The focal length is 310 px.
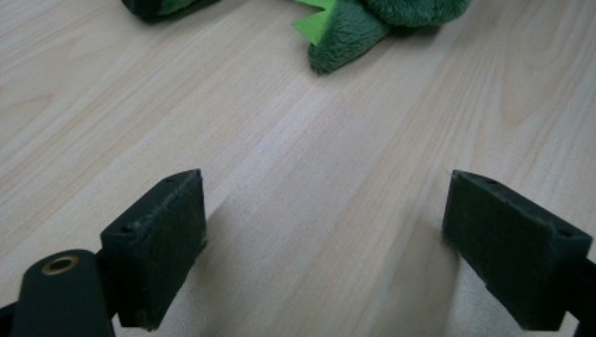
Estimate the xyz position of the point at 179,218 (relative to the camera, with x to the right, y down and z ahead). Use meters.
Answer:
(-0.028, 0.012, 0.072)

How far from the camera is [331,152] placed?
0.119m

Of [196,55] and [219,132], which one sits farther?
[196,55]

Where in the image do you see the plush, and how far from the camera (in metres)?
[352, 27], 0.129 metres

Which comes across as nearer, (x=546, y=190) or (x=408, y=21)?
(x=546, y=190)

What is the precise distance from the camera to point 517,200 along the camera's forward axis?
0.068 metres

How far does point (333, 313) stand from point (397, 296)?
0.020 m

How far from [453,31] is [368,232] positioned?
4.52 inches

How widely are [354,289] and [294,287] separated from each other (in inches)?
0.75

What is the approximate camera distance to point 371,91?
0.435 ft

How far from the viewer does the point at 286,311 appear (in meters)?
0.093

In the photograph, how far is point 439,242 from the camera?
4.03 inches

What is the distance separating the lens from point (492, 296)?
0.094m

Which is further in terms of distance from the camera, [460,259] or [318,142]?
[318,142]

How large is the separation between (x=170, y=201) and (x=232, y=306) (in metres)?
0.043

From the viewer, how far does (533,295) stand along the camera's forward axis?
0.061 metres

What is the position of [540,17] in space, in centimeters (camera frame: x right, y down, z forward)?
(12.5, -7.8, 15.6)

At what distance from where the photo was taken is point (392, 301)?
3.70 inches
